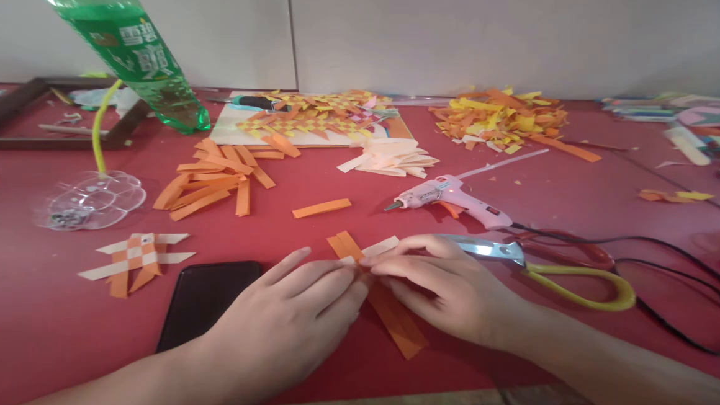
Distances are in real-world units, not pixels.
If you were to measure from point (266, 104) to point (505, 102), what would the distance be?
443mm

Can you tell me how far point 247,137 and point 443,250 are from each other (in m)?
0.332

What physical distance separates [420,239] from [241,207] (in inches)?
8.10

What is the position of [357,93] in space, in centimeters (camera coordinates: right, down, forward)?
(-0.7, -29.9, 39.0)

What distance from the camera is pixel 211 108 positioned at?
0.315 metres

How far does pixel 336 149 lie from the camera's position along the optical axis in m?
0.306

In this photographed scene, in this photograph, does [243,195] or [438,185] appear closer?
[243,195]

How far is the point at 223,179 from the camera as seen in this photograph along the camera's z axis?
0.741 ft

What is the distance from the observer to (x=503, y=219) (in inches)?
10.39

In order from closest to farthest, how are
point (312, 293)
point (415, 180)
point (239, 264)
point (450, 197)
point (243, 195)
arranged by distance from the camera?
point (312, 293)
point (239, 264)
point (243, 195)
point (450, 197)
point (415, 180)

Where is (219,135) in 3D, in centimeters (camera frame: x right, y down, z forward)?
(-22.9, -14.7, 27.5)

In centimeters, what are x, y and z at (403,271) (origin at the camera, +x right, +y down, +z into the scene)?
(3.3, 7.3, 17.0)

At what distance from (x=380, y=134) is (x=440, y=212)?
201mm

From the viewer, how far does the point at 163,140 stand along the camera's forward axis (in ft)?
0.828

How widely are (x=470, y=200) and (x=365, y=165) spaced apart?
0.148 metres

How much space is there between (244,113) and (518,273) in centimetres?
49.3

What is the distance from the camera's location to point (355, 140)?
319 millimetres

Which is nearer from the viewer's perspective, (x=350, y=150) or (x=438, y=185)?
(x=438, y=185)

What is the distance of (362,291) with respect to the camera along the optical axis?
17.4 centimetres

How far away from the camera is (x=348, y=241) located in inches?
8.92

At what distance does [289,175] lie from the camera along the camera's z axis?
26.2 centimetres

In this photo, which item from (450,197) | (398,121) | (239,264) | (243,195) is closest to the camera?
(239,264)
